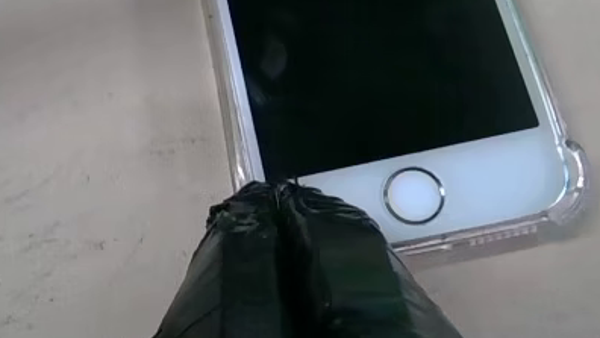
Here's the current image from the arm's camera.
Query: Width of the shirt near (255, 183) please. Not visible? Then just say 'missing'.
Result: missing
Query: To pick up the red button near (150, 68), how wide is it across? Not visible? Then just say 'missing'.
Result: missing
